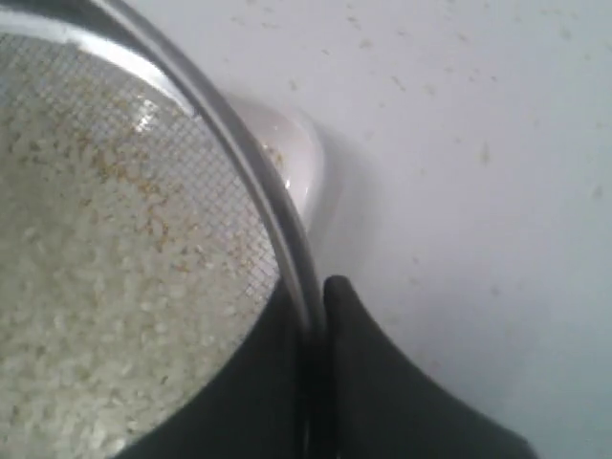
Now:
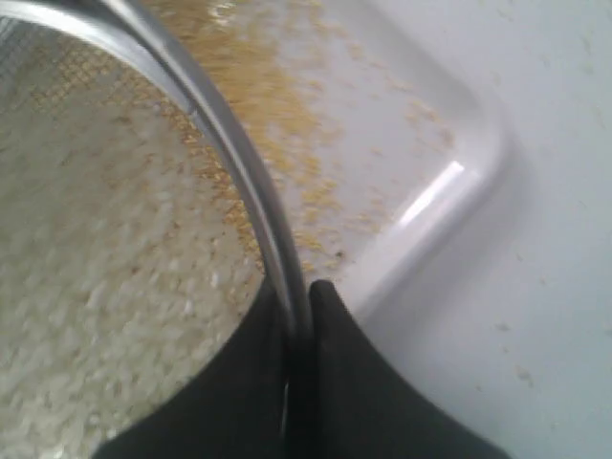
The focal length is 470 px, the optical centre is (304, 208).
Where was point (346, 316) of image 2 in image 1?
on the gripper
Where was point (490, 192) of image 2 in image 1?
[338, 192]
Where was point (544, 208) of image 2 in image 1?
[391, 196]
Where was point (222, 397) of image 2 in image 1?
on the gripper
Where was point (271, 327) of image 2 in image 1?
on the gripper
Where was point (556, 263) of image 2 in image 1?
[413, 245]
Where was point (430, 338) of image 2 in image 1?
hidden
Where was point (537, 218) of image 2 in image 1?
[387, 206]
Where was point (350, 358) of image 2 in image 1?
on the gripper
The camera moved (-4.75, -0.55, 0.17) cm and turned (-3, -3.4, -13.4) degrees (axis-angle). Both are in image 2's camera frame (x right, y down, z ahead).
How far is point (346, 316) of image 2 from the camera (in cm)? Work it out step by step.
Same point in image 1: it moves with the camera, so can't triangulate
Estimated depth ~ 10.5 cm
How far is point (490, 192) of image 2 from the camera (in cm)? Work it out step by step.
Same point in image 1: (338, 192)
Lens distortion: small
Corrected for the turn = (338, 192) rotated by (3, 3.4, 13.4) degrees = (372, 179)
Shift in x = 372 - 490 = -118 px
Pixels from centre = 372 - 304 = 68 px
Depth = (focal length * move right - pixels from centre * move ahead) / shift = (470 * (-4.75) - 68 * 0.17) / (-118) = (-2232.5 - 11.56) / (-118) = -2244.06 / (-118) = 19.0 cm
